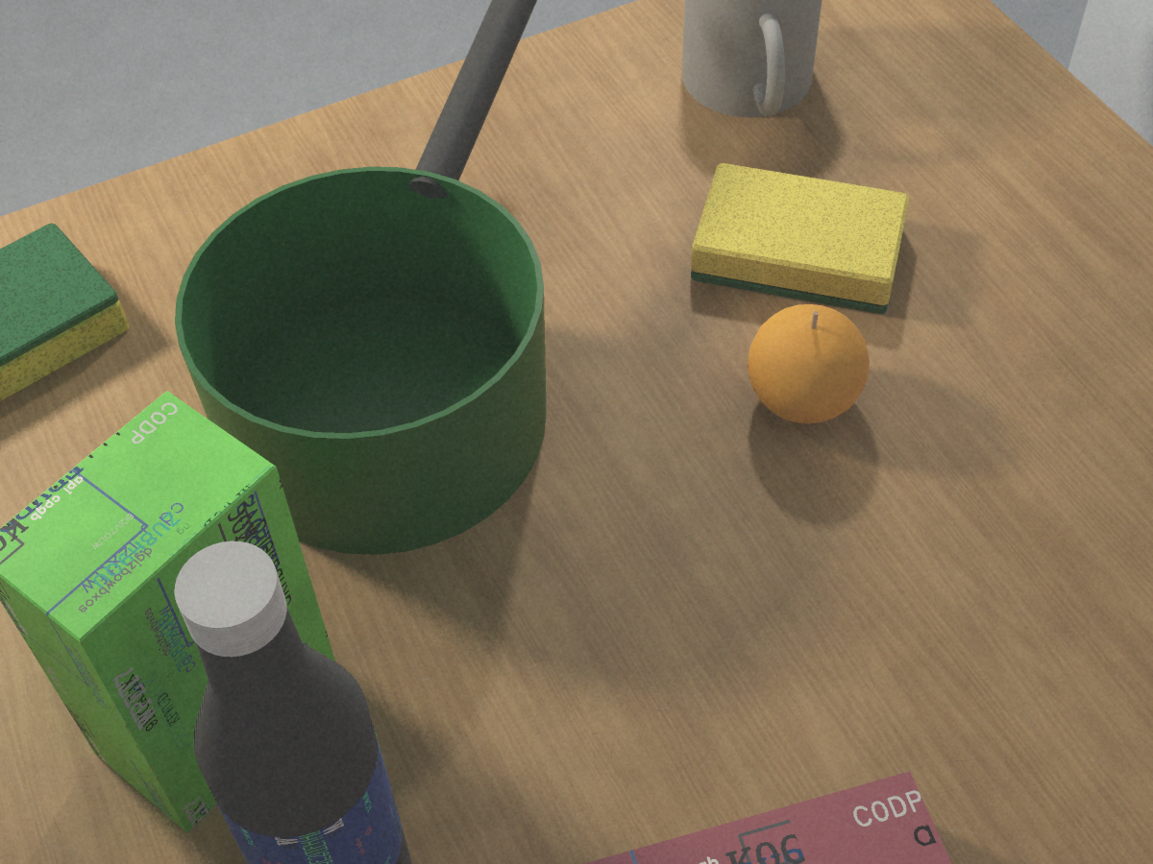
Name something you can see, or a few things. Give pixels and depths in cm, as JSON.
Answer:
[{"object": "bottle", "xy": [282, 724], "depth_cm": 48.6}, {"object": "mug", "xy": [749, 54], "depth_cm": 87.7}]

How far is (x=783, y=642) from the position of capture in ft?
2.280

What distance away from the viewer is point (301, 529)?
2.376 feet

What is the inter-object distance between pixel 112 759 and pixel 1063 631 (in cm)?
42.4

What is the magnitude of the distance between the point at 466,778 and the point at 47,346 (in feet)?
1.066

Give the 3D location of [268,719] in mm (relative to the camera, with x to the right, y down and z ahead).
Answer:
(-98, 91, 483)

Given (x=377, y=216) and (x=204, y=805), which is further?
(x=377, y=216)

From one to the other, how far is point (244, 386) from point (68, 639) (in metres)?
0.279

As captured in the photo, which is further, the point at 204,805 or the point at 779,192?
the point at 779,192

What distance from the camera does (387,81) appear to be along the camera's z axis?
2206 mm

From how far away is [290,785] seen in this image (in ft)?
1.640

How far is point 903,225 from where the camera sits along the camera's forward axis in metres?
0.821

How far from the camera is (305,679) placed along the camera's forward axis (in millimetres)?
487

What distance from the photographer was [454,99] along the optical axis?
0.774 m

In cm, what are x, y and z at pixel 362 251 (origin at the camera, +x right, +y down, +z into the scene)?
(-11.2, -9.4, 79.5)

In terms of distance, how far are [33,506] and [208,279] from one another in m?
0.209

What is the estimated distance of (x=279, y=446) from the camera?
0.668 meters
